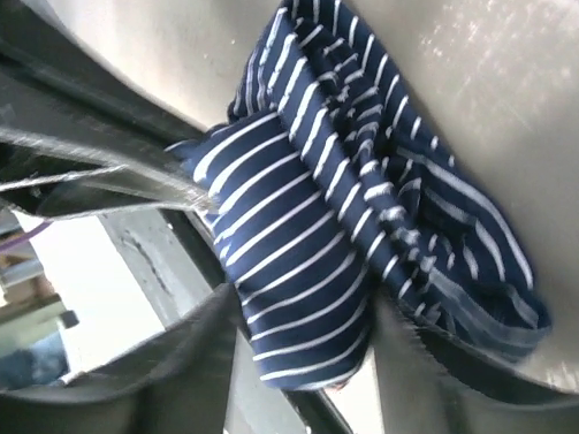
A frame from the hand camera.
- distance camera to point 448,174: 115 millimetres
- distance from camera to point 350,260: 120 millimetres
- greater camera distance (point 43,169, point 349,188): point 43,169
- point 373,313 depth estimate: 131 millimetres
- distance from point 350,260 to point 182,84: 140 millimetres
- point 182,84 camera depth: 218 millimetres
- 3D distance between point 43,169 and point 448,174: 126 millimetres
